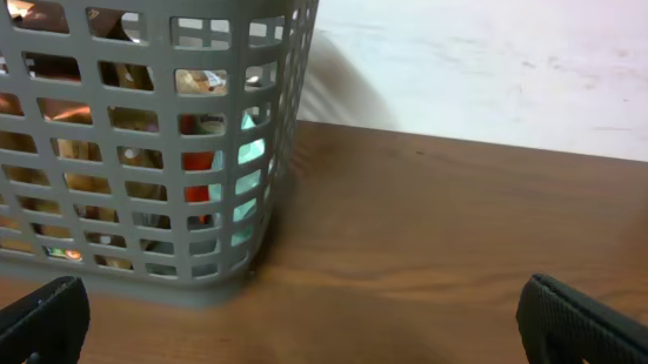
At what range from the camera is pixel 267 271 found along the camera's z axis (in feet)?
1.11

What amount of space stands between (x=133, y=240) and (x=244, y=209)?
0.07m

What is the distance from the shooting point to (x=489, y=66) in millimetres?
574

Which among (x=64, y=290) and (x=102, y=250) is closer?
(x=64, y=290)

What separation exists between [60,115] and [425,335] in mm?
288

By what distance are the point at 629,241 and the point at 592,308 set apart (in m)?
0.47

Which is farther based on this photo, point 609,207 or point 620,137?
point 620,137

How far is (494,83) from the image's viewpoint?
58.7 cm

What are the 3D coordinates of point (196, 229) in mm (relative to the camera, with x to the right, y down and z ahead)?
(-79, 29, 234)

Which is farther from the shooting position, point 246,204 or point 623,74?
point 623,74

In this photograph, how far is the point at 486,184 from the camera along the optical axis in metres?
0.52

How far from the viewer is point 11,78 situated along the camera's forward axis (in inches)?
6.87

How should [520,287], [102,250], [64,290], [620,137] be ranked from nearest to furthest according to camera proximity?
[64,290], [102,250], [520,287], [620,137]

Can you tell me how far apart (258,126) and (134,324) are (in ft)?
0.60

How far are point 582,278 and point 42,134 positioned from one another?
45.5 centimetres

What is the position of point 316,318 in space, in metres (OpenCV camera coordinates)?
(-0.006, 0.108, 0.304)

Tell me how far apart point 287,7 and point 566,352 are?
0.555ft

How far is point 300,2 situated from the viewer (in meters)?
0.21

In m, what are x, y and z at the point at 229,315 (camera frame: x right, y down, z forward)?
(-0.073, 0.103, 0.295)

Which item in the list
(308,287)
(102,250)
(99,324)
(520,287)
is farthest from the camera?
(520,287)

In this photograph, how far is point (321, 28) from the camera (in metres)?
0.56

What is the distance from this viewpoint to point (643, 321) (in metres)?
0.34

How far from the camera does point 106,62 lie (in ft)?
0.59
